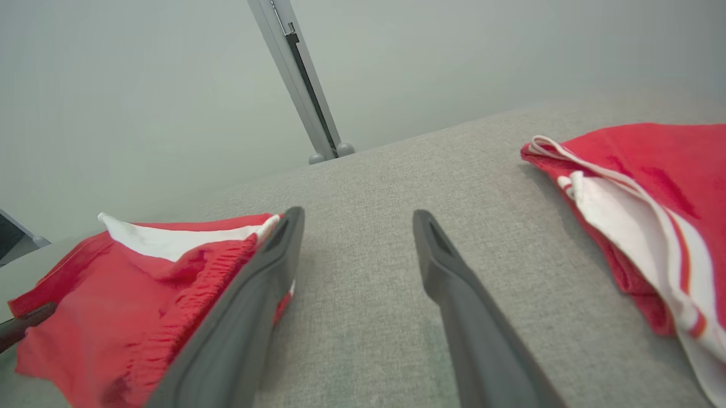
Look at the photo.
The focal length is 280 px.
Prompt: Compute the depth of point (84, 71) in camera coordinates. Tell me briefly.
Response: Roughly 53.9cm from the viewpoint.

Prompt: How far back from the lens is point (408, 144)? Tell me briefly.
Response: Maybe 33.1cm.

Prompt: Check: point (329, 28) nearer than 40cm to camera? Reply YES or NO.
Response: NO.

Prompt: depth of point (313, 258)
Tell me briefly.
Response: Estimated at 20.9cm.

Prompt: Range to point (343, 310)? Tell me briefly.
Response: About 16.7cm.

